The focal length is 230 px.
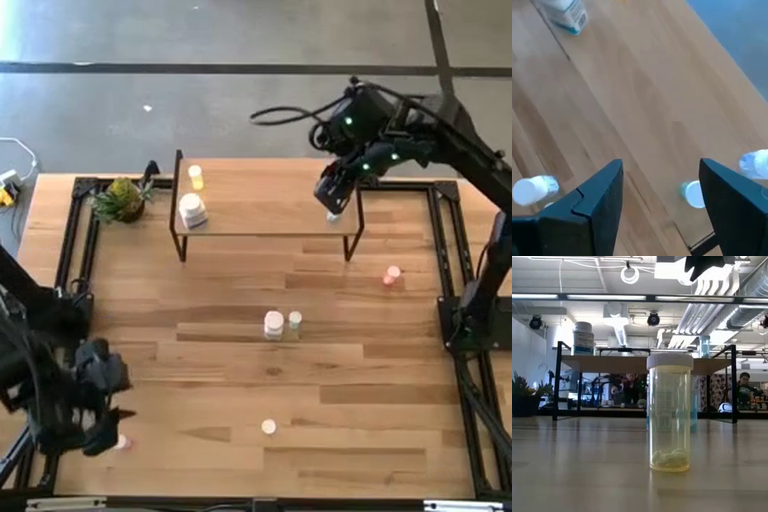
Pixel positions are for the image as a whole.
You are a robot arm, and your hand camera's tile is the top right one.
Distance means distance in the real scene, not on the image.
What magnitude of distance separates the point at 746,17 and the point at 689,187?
1508 millimetres

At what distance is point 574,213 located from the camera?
5.9 cm

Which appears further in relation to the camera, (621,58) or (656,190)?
(621,58)

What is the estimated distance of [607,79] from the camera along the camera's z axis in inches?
12.85

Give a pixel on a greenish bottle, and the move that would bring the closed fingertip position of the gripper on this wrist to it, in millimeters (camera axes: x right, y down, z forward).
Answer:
[693, 193], offset (43, 48, 127)

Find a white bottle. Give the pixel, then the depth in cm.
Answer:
(764,163), 24.5 cm

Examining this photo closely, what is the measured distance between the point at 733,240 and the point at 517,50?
1.819 ft

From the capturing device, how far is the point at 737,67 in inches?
12.86

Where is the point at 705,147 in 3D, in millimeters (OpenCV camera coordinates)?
(87, 26, 305)

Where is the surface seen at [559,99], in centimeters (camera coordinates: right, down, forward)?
(-16.4, -5.9, 47.6)

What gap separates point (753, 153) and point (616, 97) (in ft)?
0.629

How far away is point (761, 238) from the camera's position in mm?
62

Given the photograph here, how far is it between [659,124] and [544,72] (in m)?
0.308

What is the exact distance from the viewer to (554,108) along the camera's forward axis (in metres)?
0.473

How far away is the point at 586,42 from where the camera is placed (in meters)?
0.338

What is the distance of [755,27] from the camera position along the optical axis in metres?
1.388

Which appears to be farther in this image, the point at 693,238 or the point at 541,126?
the point at 541,126

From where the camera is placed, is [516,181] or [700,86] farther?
[516,181]

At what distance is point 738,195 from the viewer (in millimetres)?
72
